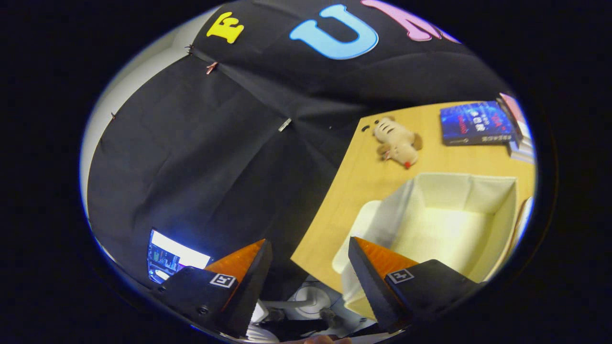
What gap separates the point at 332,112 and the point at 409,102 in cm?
43.8

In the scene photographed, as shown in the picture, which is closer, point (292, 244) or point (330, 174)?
point (292, 244)

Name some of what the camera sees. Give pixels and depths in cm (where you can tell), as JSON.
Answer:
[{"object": "plush toy", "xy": [397, 141], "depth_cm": 42.9}, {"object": "wooden table", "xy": [354, 181], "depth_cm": 56.2}, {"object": "blue book", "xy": [475, 123]}, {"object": "storage box", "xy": [378, 224]}]

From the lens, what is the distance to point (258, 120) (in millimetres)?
800

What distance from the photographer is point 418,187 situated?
210 millimetres

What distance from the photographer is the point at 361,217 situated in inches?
16.90

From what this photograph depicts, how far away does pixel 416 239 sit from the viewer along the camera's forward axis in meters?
0.258

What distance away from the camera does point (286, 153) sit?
0.901 m

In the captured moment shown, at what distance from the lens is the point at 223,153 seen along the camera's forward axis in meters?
0.699

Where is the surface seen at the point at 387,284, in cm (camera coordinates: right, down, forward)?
(4.5, 7.0, 6.2)

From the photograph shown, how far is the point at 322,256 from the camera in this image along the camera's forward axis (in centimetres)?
42.8

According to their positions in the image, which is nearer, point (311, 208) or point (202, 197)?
point (202, 197)

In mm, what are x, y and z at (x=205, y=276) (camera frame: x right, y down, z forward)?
(-62, 68, 59)

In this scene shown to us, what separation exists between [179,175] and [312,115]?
2.707 ft

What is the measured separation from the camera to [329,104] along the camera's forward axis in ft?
2.584

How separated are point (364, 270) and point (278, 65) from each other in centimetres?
92.7

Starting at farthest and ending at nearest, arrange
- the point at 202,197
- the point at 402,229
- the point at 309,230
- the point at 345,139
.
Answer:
the point at 345,139, the point at 202,197, the point at 309,230, the point at 402,229

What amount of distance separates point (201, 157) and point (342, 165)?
2.237 ft
